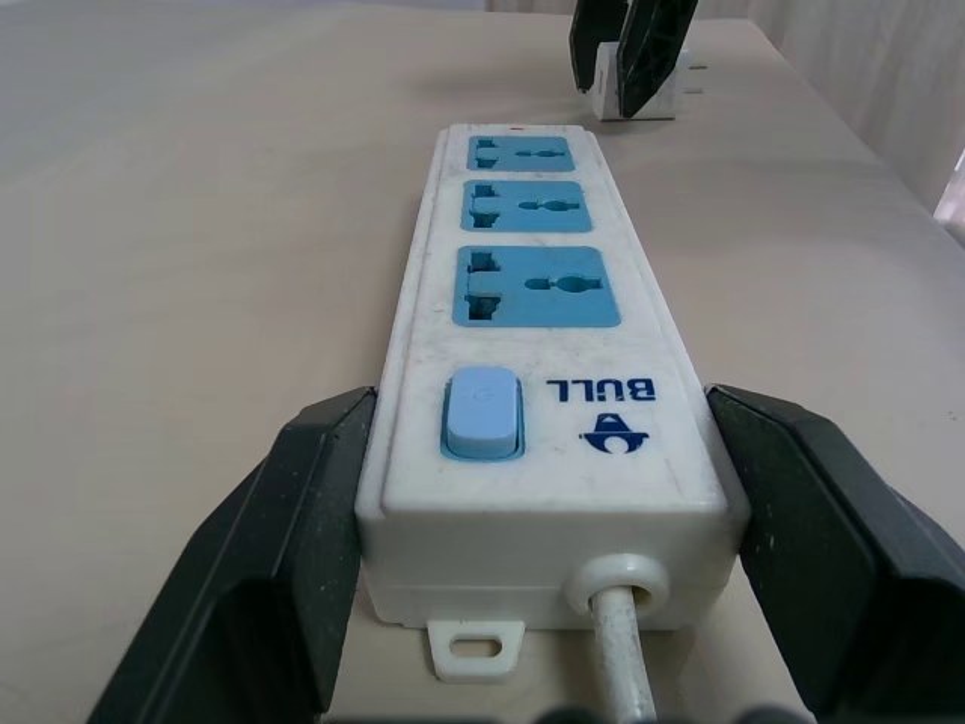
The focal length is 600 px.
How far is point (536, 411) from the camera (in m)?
0.095
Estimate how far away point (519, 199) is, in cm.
16.3
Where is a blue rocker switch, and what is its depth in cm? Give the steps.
Location: (484, 411)
Opposite edges: (444, 414), (520, 414)
Apparent span = 520 - 444 = 76 px
True span ≈ 1.1 cm
Depth = focal length * true span / apparent span = 600 * 1.1 / 76 = 8.7 cm
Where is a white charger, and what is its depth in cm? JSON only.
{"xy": [551, 486], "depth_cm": 8.2}
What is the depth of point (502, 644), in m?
0.095
